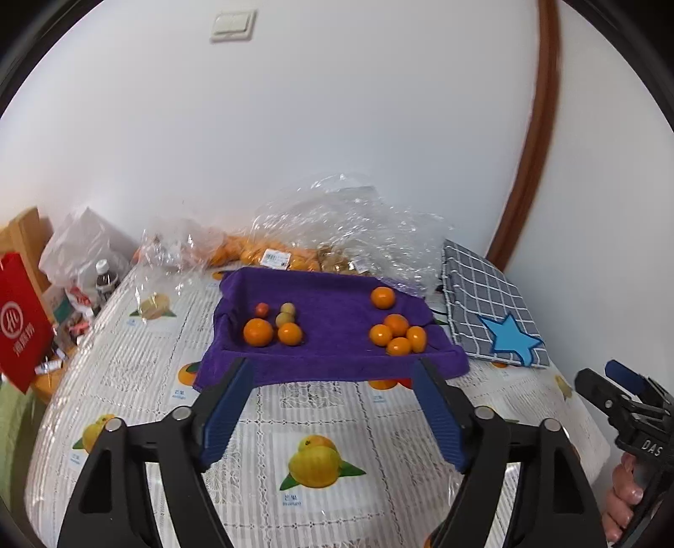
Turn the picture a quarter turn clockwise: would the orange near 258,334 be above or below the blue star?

Above.

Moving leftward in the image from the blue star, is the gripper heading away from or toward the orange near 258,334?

Toward.

